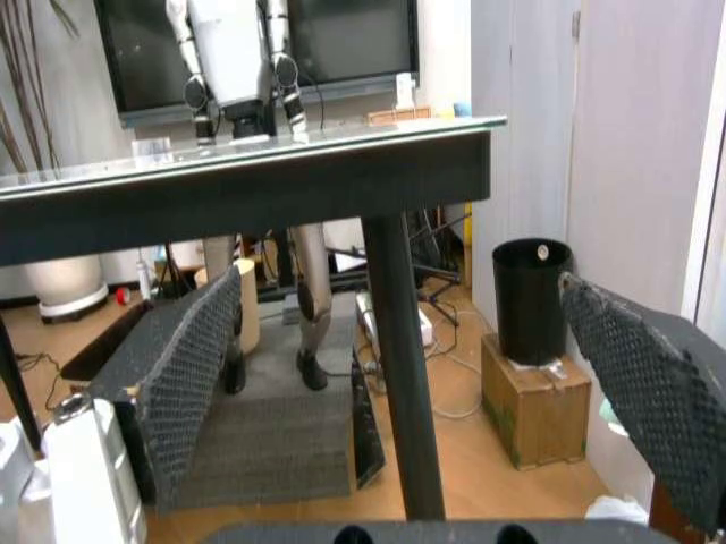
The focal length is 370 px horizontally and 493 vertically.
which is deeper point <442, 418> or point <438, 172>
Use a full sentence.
Comparing point <442, 418> with point <438, 172>, the object at greater depth is point <442, 418>.
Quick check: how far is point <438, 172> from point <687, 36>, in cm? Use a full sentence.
A string stretched from point <438, 172> to point <687, 36> would measure 70 cm.
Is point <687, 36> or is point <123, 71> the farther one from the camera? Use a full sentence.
Out of point <687, 36> and point <123, 71>, the one further from the camera is point <123, 71>.
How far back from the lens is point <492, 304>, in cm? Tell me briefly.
Along the camera's viewing axis, point <492, 304> is 166 cm out.
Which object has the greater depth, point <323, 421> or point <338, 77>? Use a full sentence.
Measured from the camera, the farther of point <323, 421> and point <338, 77> is point <338, 77>.
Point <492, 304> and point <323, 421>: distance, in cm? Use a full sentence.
The real-world distance between point <492, 304> and point <323, 421> is approximately 92 cm.
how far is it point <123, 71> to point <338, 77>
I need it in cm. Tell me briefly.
Point <123, 71> and point <338, 77> are 135 cm apart.
